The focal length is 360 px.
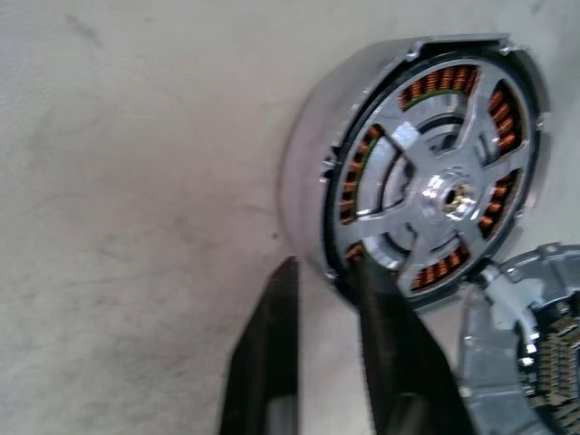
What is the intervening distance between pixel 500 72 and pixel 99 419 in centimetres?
16.6

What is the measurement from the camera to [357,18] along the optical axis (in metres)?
0.110

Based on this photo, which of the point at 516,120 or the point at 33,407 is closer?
the point at 33,407

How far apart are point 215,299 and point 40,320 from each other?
4.8 centimetres

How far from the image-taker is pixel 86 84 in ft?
0.273

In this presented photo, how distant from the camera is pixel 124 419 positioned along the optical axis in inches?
4.46

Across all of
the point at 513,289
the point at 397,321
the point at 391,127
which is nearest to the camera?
the point at 397,321

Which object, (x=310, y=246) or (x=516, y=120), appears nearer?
(x=310, y=246)

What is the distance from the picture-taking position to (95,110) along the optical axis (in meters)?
0.086

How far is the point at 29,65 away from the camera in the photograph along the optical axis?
3.05 inches

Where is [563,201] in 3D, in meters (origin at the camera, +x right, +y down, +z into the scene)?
(0.155, -0.009, 0.197)

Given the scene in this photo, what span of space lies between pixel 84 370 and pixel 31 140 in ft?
0.221

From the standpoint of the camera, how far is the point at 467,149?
0.113 m

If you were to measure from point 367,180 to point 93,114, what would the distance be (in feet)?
0.238

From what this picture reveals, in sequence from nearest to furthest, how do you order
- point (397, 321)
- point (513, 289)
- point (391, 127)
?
point (397, 321), point (391, 127), point (513, 289)

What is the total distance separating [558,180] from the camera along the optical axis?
189 mm

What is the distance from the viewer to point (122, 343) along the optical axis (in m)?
0.108

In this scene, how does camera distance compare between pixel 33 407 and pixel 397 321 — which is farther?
pixel 33 407

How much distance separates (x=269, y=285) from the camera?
0.085 metres

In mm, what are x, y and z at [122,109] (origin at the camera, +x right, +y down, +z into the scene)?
(-41, -27, 88)

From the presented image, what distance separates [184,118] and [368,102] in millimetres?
49

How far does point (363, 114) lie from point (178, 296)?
0.076 m

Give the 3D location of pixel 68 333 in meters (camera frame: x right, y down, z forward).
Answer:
(-0.062, 0.033, 0.100)
